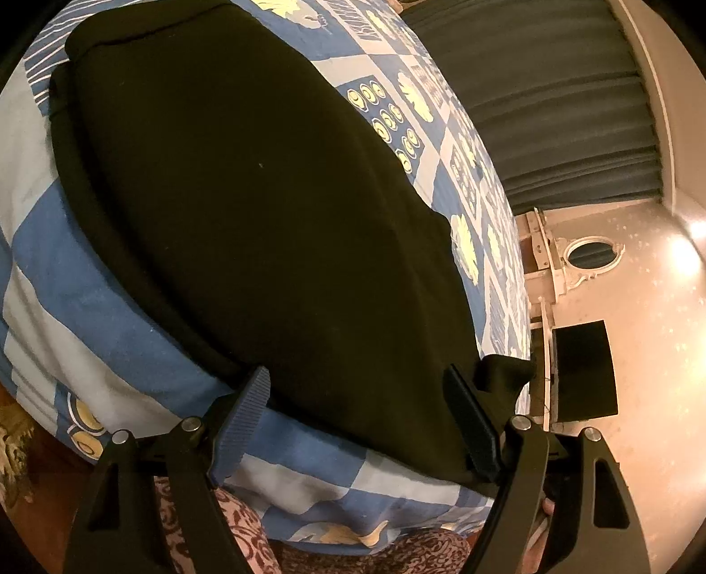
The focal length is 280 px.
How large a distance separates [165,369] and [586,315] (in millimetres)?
2739

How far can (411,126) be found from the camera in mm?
385

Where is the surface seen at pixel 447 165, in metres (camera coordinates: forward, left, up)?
(0.482, -0.185, 0.241)

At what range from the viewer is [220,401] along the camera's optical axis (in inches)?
3.11

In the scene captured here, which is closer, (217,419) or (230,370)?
(217,419)

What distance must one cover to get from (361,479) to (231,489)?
0.291 feet

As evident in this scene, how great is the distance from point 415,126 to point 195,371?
1.524 feet

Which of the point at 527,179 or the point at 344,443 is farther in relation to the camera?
the point at 527,179

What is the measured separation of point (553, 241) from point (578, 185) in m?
0.808

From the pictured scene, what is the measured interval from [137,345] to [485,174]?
1138 mm

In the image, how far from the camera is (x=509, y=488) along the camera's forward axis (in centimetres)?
4.3

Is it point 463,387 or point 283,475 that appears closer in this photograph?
point 463,387

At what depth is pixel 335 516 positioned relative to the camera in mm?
134

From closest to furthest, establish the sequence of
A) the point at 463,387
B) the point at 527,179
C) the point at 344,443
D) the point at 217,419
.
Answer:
the point at 217,419
the point at 463,387
the point at 344,443
the point at 527,179

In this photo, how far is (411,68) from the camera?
0.543m

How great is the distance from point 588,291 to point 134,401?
2.960m

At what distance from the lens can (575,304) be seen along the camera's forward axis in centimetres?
192.0

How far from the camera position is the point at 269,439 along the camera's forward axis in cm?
11.4

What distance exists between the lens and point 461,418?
87mm

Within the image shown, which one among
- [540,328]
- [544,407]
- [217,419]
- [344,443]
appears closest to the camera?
[217,419]

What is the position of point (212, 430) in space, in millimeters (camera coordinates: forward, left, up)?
(63, 41, -41)

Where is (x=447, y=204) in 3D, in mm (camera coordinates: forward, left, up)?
(413, -153, 135)

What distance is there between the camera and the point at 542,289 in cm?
204.7
